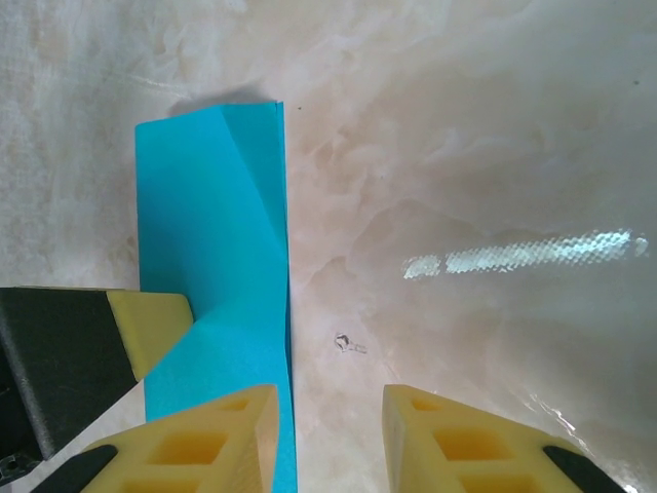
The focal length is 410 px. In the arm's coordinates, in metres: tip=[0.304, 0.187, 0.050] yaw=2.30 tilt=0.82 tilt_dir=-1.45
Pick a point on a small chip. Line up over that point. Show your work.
Small chip: at (344, 342)
Spot straight below the gripper: (422, 361)
Offset right in the picture ≈ -0.031 m
Offset up in the picture ≈ 0.001 m
Picture right, in the arm's axes = (cos(yaw), sin(yaw)) = (cos(2.30), sin(2.30)) = (-0.666, 0.746)
Picture up, in the arm's axes = (-sin(yaw), cos(yaw)) = (-0.746, -0.666)
Move = offset right × picture right + offset up × picture up = -0.031 × (-0.666, 0.746) + 0.001 × (-0.746, -0.666) = (0.020, -0.024) m
Goal = tip + move = (0.304, 0.187) + (0.020, -0.024) = (0.324, 0.163) m
Length of the move = √(0.020² + (-0.024)²) = 0.031 m
Lined up before moving (within 0.02 m)? 0.031 ≥ 0.02, so no
